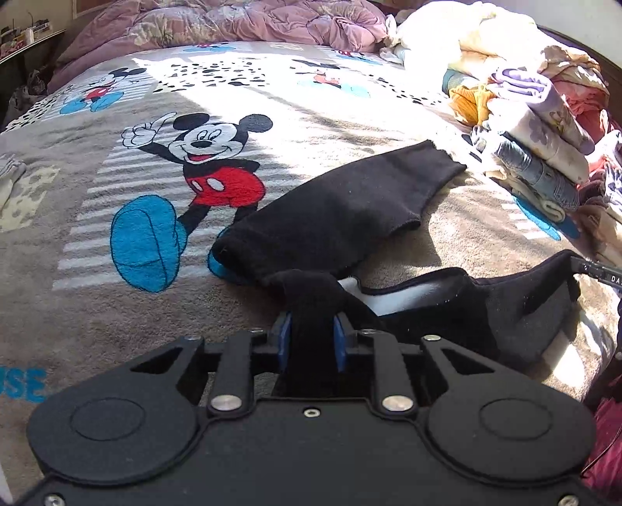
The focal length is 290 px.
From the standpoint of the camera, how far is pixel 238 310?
8.41 inches

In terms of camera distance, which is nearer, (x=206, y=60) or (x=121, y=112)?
(x=121, y=112)

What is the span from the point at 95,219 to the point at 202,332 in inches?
7.24

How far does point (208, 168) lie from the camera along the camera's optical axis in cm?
32.8

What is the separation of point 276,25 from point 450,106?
0.892 metres

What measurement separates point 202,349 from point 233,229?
16.1 cm

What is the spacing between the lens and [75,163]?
30.1 cm

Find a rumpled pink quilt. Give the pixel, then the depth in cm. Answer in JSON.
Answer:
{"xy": [217, 23], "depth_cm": 91.7}

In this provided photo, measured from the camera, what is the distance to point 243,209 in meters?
0.289

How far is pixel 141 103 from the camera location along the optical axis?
45.6 cm

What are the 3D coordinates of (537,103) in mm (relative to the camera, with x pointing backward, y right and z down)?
(-345, 397, -261)

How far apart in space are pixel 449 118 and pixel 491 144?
0.227 m

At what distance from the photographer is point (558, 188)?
1.292ft

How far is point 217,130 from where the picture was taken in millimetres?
394

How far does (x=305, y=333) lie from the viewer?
0.521 ft

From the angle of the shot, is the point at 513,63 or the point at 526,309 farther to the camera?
the point at 513,63

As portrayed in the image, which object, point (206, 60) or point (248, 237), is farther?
point (206, 60)

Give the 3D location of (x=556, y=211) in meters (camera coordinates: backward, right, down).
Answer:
(-0.418, 0.480, -0.079)
